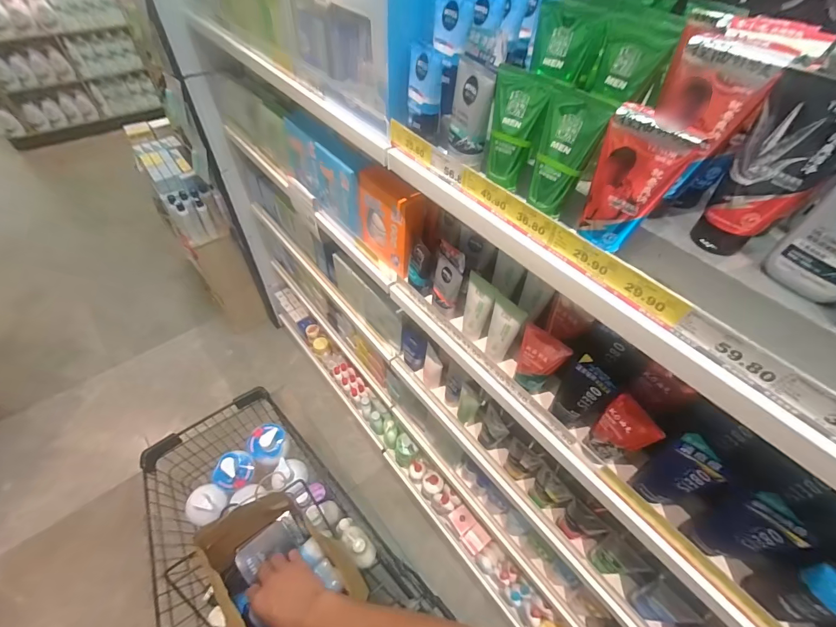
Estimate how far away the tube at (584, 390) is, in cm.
55.1
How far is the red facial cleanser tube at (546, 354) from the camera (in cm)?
58.3
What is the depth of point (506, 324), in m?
0.605
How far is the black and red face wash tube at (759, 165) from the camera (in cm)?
31.8
